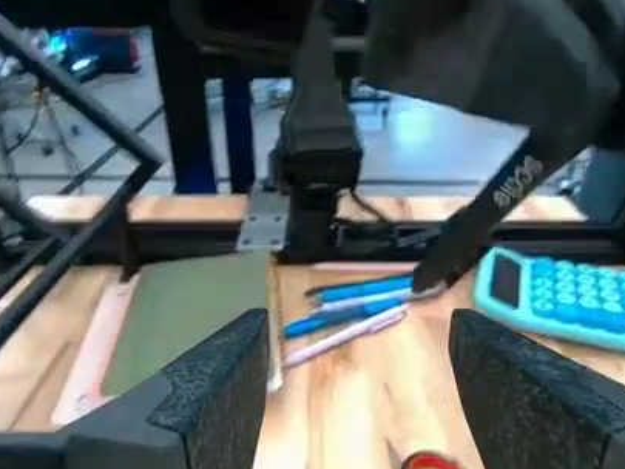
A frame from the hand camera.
Would you say the purple pen near <388, 317> is left or right of the gripper?
Right, judging by the image.

Please tell me the depth of the purple pen near <388, 317> as seen from the camera. Roughly is fine.
Approximately 0.47 meters.

